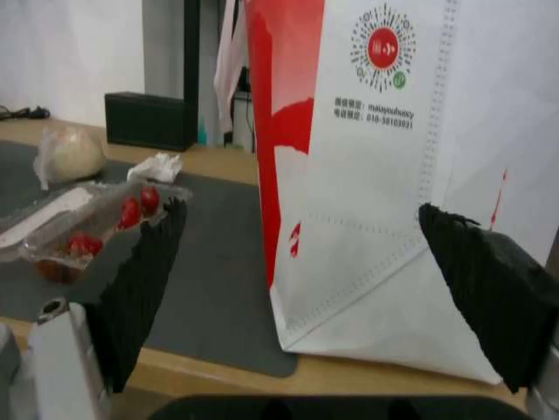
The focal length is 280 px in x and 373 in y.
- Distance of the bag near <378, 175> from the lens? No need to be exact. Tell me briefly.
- Roughly 22 cm from the viewpoint.
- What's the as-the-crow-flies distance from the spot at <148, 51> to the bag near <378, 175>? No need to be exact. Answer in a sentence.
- That's roughly 87 cm.
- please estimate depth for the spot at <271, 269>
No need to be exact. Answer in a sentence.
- It's 28 cm away.
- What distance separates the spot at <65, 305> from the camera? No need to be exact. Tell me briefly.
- Roughly 7 cm from the viewpoint.
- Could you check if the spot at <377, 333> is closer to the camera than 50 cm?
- yes
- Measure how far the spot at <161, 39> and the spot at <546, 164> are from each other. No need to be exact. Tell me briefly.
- Roughly 100 cm in a straight line.
